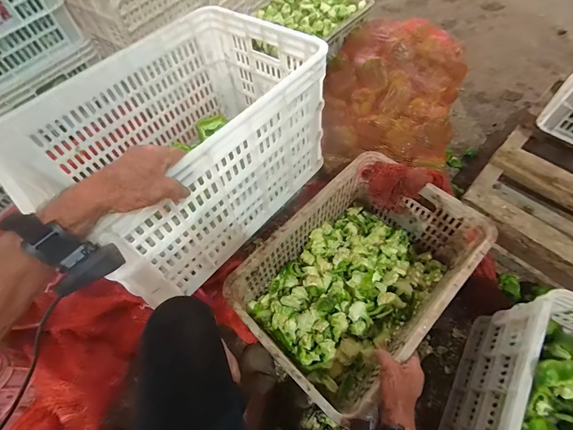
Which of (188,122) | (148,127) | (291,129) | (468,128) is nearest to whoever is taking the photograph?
(291,129)

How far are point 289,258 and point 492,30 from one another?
147.4cm

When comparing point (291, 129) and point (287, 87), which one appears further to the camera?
point (291, 129)

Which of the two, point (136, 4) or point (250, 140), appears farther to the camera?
point (136, 4)

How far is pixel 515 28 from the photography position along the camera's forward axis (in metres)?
1.386

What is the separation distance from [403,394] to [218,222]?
414 mm

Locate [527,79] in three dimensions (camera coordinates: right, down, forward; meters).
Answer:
(0.967, -0.544, 1.231)

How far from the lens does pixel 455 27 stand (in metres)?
1.433

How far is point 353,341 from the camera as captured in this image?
2.202 feet

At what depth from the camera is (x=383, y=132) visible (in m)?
0.904

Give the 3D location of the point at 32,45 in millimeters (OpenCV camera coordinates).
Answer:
(-617, -411, 712)

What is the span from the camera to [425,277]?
0.794 meters

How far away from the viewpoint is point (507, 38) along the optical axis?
136.7 cm

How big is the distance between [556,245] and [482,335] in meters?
0.284

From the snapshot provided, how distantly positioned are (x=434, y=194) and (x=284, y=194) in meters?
0.361

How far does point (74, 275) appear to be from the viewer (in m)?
0.325

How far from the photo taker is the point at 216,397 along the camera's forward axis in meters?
0.365

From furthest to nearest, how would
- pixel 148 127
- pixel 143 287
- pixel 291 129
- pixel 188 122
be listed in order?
pixel 188 122 > pixel 148 127 > pixel 291 129 > pixel 143 287

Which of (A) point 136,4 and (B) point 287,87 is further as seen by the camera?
(A) point 136,4

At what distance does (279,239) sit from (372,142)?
455mm

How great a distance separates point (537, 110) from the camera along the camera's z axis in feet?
3.157

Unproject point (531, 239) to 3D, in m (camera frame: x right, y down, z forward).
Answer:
(0.610, 0.062, 0.757)

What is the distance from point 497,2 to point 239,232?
5.724 ft
